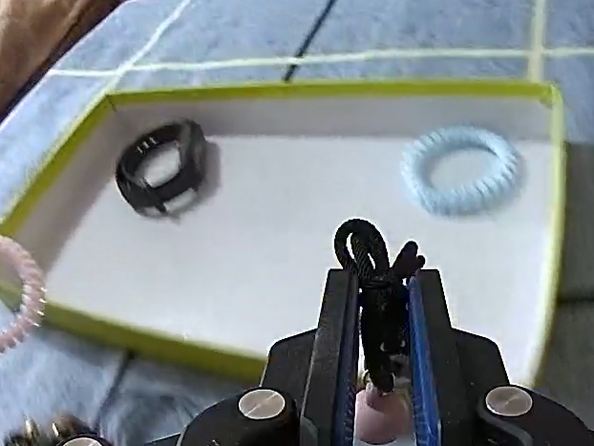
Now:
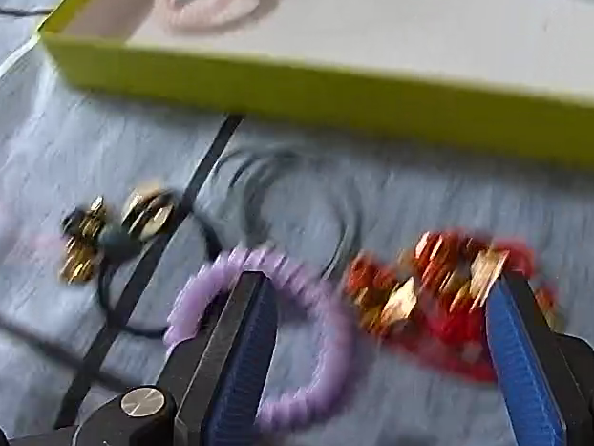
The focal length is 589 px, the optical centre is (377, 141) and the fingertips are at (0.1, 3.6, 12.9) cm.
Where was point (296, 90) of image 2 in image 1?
[165, 345]
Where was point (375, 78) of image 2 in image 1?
[218, 346]
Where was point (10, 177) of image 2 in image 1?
out of view
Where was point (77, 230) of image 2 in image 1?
out of view
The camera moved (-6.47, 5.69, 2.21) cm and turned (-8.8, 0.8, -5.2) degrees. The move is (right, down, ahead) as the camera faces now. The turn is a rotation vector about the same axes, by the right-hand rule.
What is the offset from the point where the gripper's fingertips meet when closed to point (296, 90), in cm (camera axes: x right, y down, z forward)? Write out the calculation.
Match in image 1: (165, 345)
Lens distortion: too large to triangulate
Estimated depth ≈ 19.8 cm
Right of the camera = (x − centre x) × depth ÷ focal length = (296 − 377) × 19.8 ÷ 589 = -2.7 cm
Down from the camera = (y − centre y) × depth ÷ focal length = (90 − 141) × 19.8 ÷ 589 = -1.7 cm
From the fingertips = (right, down, depth) − fingertips = (-2.7, -1.7, 19.8) − (0.1, 3.6, 12.9) = (-2.8, -5.3, 6.9) cm
Would closing now pinch that exact spot? no
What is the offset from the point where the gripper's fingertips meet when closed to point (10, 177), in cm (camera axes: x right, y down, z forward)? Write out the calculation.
Match in image 1: out of view, so can't triangulate
Estimated depth ≈ 22.3 cm
Right of the camera ≈ -16.2 cm
Down from the camera ≈ 1.6 cm
From the fingertips = (right, down, depth) − fingertips = (-16.2, 1.6, 22.3) − (0.1, 3.6, 12.9) = (-16.3, -2.0, 9.4) cm
Would closing now pinch that exact spot? no
